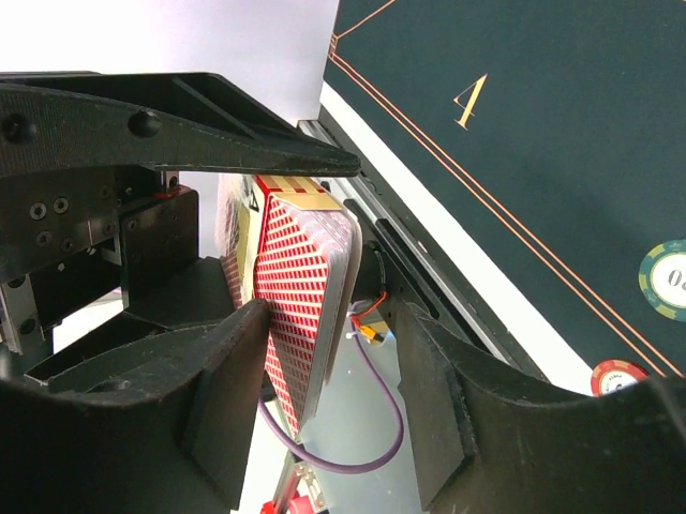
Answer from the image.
Of the point at (x=239, y=32) and the point at (x=40, y=91), which is a longer way from the camera?
A) the point at (x=239, y=32)
B) the point at (x=40, y=91)
A) the point at (x=239, y=32)
Which one is closer to the lens, the point at (x=184, y=191) or the point at (x=581, y=45), in this image?
A) the point at (x=581, y=45)
B) the point at (x=184, y=191)
B) the point at (x=184, y=191)
How far off is the point at (x=307, y=23) from the point at (x=40, y=91)?
A) 94.4 centimetres
B) 27.7 centimetres
C) 51.2 centimetres
C) 51.2 centimetres
Estimate how far from the lens the point at (x=586, y=269) is.
A) 13.5 centimetres
B) 26.5 centimetres
B) 26.5 centimetres
Is it more than 85 centimetres from the camera to the point at (x=307, y=23)?
A) Yes
B) No
B) No
how far away is the point at (x=369, y=174) from the camera in this shot
A) 48.9 centimetres
B) 34.7 centimetres
C) 17.4 centimetres
D) 24.5 centimetres
A) 48.9 centimetres
